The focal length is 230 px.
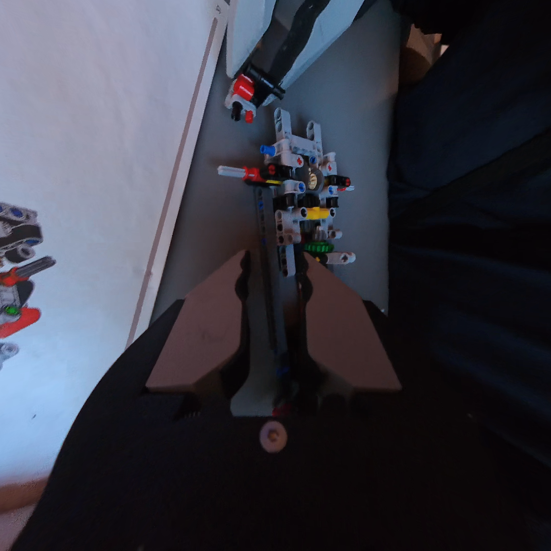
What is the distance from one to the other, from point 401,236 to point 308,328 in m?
0.25

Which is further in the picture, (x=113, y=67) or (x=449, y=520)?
(x=113, y=67)

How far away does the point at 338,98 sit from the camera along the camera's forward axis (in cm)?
21.3

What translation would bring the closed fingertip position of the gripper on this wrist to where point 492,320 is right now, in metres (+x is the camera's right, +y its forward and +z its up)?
(0.177, 0.037, -0.052)

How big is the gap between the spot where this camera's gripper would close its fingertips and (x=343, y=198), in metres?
0.12

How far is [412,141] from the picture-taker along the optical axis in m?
0.24

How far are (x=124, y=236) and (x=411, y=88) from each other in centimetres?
31.0

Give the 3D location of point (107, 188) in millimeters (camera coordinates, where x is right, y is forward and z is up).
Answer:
(-75, 103, 39)

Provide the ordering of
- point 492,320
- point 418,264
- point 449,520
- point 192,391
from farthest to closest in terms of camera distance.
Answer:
point 418,264
point 492,320
point 192,391
point 449,520

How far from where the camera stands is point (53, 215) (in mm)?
92

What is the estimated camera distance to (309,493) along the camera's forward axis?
4.2 centimetres

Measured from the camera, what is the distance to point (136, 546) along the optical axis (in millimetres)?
37

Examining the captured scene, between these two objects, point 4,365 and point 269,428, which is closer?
point 269,428

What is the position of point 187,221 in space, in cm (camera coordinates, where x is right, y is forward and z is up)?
(-4.9, 12.9, 3.0)

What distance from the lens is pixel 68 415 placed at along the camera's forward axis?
9.7 cm

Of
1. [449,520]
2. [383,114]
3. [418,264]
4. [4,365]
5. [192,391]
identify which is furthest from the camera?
[383,114]

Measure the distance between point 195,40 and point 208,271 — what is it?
0.412 feet

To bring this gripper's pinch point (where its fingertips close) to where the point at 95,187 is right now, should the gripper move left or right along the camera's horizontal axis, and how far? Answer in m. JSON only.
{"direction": "left", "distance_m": 0.077}

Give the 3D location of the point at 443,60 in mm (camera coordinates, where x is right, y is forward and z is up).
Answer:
(148, 203, 189)

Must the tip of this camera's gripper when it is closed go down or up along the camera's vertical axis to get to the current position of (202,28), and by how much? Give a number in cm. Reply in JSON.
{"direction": "up", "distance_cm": 12.1}

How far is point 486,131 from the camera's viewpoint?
182 millimetres

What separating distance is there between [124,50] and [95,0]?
18mm

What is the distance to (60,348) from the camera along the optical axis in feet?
0.31

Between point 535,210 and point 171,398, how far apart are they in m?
0.25

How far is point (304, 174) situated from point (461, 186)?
0.501 feet

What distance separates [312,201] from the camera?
0.16m

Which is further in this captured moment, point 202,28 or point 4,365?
point 202,28
